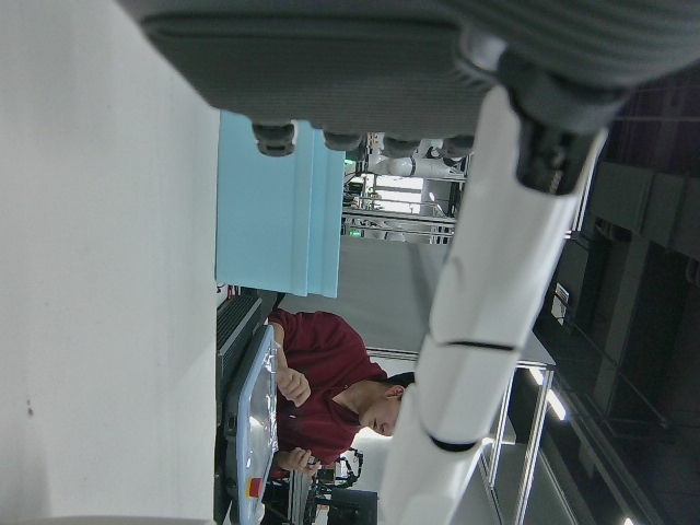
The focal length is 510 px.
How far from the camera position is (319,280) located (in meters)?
0.571

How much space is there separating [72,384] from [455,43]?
31.1cm

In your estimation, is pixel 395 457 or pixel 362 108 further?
pixel 395 457

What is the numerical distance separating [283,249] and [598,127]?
489 millimetres

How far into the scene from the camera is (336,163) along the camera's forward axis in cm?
55.2

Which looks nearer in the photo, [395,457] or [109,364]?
[395,457]

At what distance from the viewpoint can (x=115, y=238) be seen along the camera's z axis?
13.52 inches

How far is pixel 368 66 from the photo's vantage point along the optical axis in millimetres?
91

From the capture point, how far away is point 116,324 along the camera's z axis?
0.354m

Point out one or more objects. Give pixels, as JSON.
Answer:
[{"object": "seated person", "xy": [328, 382]}]

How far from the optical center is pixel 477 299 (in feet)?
0.423

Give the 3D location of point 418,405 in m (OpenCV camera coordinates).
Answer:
(0.025, 0.055, 0.192)

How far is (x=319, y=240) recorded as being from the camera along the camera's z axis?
56.5cm

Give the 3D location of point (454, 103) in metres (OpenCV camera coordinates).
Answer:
(0.020, -0.031, 0.100)

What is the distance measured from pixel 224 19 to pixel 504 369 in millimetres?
128

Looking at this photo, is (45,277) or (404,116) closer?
(404,116)

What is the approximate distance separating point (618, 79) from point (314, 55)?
0.048 m

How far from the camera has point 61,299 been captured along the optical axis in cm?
28.9
